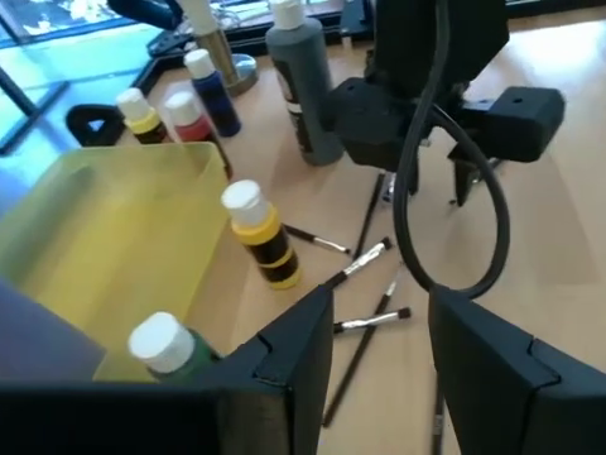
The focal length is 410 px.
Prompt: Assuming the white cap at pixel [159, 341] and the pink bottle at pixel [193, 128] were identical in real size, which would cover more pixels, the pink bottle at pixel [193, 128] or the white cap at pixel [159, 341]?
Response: the white cap

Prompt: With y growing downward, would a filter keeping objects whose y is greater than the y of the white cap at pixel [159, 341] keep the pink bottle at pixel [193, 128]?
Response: no

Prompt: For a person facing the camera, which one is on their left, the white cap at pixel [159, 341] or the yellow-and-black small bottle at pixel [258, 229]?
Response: the yellow-and-black small bottle

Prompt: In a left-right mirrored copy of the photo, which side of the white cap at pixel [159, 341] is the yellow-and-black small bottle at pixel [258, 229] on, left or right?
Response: left

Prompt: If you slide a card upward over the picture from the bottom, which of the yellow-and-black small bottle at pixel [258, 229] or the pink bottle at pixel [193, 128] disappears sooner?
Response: the yellow-and-black small bottle

